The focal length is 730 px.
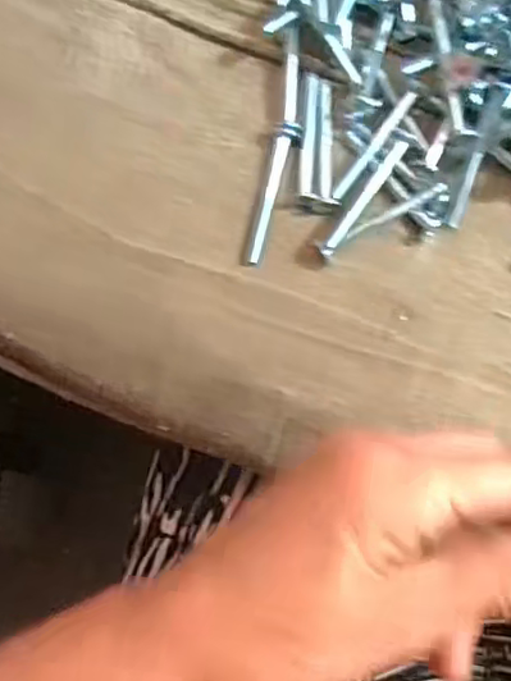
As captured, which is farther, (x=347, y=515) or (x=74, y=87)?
(x=74, y=87)

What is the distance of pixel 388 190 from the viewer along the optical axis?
0.30m

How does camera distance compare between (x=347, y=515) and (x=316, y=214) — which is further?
(x=316, y=214)

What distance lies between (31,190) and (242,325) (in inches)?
4.28

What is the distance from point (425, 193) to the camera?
0.975 feet

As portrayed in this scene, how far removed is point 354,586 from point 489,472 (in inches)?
1.97

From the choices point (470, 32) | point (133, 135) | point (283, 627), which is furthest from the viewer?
point (133, 135)

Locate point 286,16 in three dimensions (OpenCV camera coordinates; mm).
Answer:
(14, -127, 306)

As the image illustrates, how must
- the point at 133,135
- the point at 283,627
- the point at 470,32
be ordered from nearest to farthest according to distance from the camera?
the point at 283,627, the point at 470,32, the point at 133,135

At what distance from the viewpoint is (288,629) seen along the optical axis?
189 mm

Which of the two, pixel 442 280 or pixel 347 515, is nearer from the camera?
pixel 347 515

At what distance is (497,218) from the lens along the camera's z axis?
29.8 centimetres

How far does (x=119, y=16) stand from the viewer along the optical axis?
333 mm

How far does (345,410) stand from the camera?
291 mm

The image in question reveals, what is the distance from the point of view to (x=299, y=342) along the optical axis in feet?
0.98

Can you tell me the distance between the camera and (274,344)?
30.2cm

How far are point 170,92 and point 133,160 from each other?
3.3cm

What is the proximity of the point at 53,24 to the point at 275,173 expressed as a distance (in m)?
0.11

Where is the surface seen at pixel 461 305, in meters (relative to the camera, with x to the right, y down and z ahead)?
(0.084, -0.014, 0.292)

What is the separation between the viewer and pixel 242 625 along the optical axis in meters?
0.19

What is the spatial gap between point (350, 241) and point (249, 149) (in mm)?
59

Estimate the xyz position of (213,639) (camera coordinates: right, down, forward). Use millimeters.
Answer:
(-11, 80, 191)

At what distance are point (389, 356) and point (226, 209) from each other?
0.304 feet
